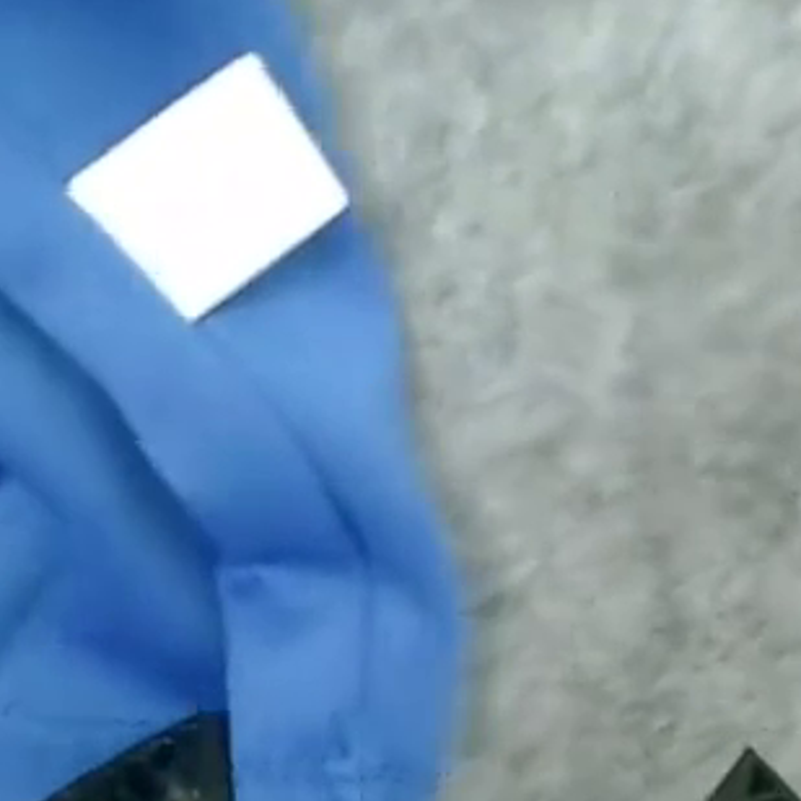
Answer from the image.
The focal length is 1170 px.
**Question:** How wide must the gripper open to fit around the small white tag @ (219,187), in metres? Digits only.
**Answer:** 0.019

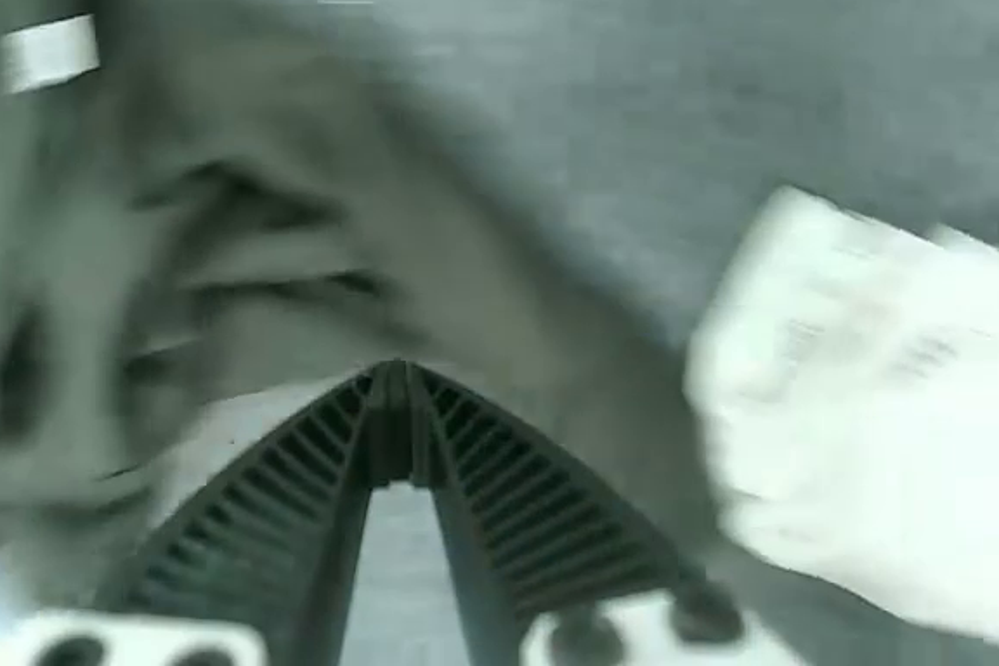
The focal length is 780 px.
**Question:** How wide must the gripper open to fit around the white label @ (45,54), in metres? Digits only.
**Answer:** 0.015

